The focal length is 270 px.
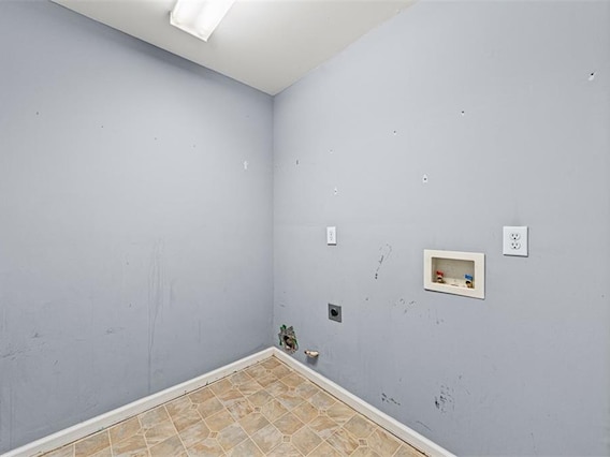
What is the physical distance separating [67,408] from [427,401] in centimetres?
182

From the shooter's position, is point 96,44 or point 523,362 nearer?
point 523,362

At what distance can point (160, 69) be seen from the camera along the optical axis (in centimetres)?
163

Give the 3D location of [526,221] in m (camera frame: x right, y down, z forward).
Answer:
(0.83, -0.03, 1.05)

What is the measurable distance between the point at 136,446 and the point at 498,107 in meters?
2.26

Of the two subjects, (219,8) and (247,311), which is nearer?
(219,8)

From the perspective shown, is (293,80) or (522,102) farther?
(293,80)

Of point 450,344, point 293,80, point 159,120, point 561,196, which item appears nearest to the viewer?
point 561,196

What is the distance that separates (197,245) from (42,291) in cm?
80

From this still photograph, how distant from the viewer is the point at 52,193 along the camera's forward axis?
127 cm

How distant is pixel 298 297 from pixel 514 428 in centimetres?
131

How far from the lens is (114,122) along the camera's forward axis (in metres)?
1.46

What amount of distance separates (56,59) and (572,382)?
2.61 meters

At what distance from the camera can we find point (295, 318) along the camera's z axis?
2.05m

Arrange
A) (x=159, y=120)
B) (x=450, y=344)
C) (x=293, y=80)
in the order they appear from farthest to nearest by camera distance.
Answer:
(x=293, y=80), (x=159, y=120), (x=450, y=344)

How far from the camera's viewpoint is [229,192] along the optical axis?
6.46 feet

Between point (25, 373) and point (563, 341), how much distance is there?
227cm

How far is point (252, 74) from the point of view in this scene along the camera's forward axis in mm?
1942

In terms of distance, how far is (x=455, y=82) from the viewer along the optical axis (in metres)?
1.23

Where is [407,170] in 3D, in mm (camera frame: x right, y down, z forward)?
(519, -299, 1398)

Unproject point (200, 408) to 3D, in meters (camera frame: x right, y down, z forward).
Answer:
(-0.64, 1.09, 1.58)

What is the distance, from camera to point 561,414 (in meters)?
1.00

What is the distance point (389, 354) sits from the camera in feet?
4.89
